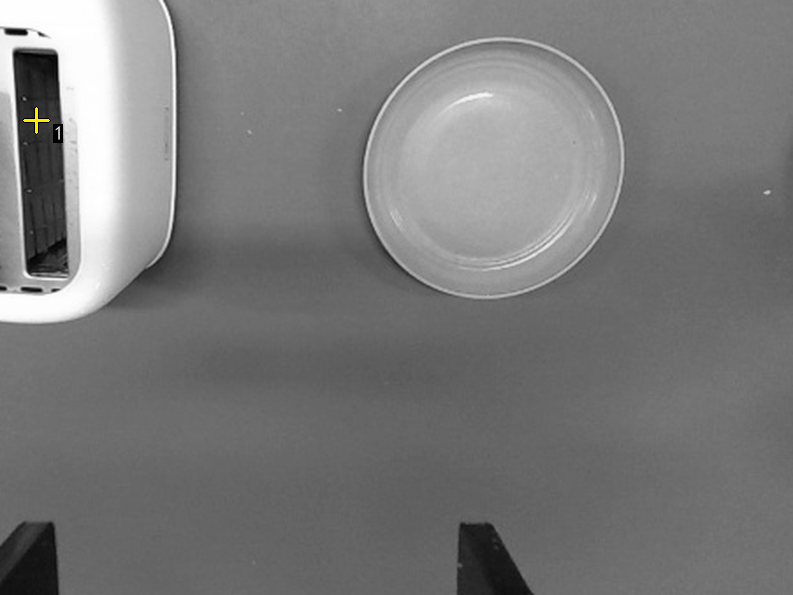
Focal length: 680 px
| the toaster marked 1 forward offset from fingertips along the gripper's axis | 9.8 in |
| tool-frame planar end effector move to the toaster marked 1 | left 5.8 in, up 5.3 in |
